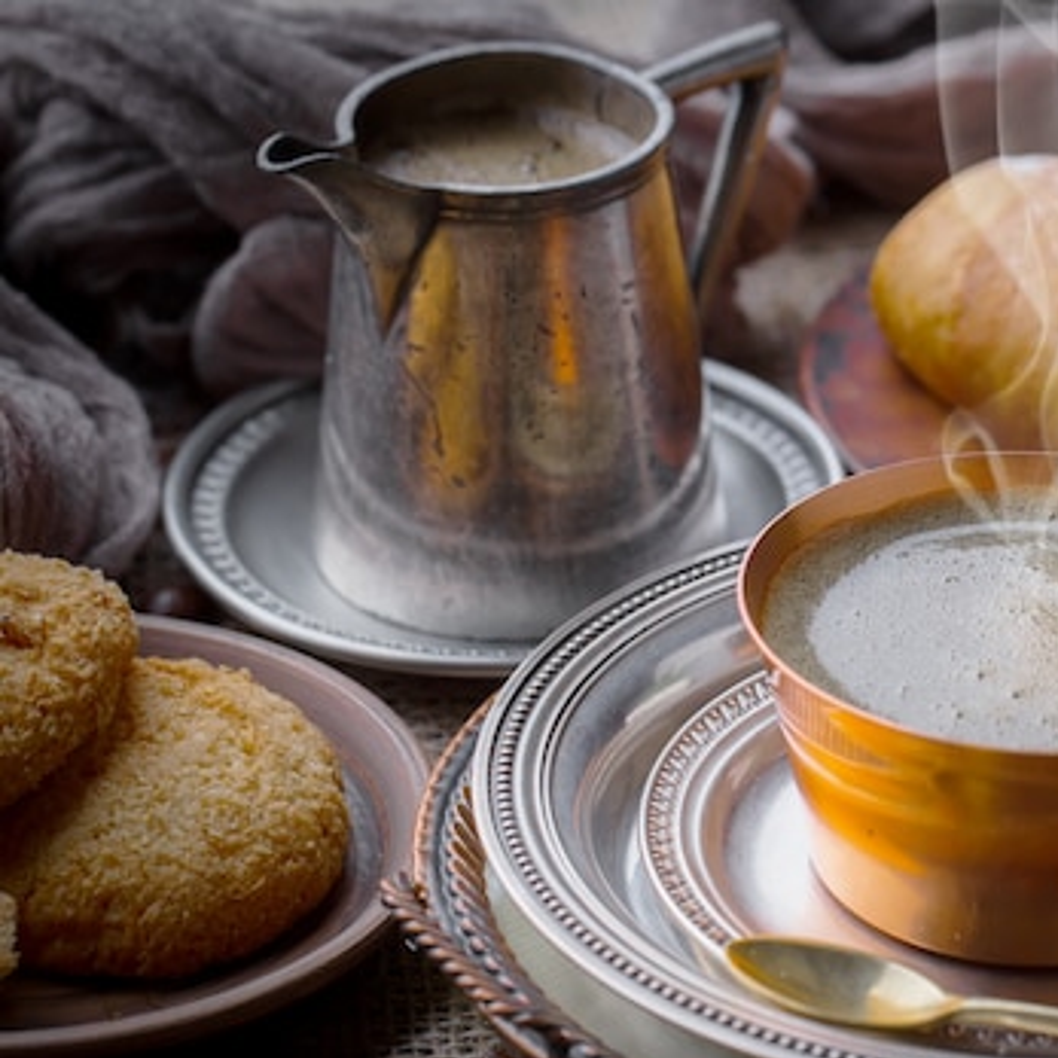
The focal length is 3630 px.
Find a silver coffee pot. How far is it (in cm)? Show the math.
Position in the image: (516, 324)
Endpoints: (455, 635), (577, 50)
Span in the image = sqrt((577 - 455)**2 + (635 - 50)**2) = 598 px
Real span ~ 11.4 cm
Distance = focal length * real span / span in the image = 3630 * 11.4 / 598 = 69.2 cm
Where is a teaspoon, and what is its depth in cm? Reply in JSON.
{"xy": [934, 1004], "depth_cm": 55.1}
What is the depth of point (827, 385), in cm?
78.9
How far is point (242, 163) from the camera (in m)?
0.77
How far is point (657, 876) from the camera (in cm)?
59.7
